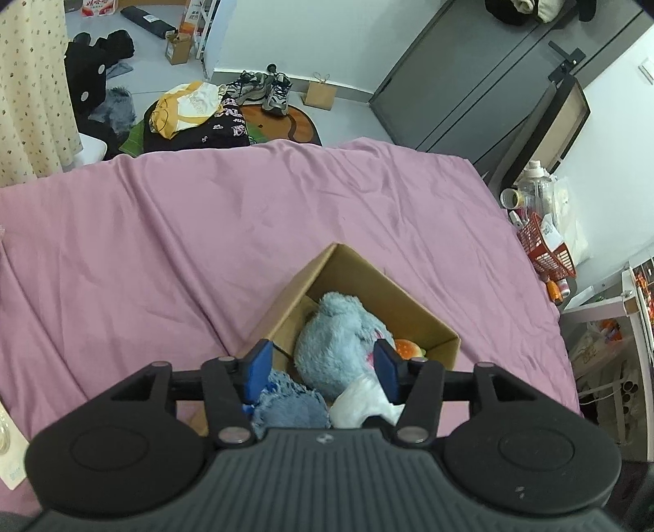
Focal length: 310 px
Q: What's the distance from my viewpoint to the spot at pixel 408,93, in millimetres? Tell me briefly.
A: Maybe 1301 mm.
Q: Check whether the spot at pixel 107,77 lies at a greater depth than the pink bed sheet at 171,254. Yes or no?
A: yes
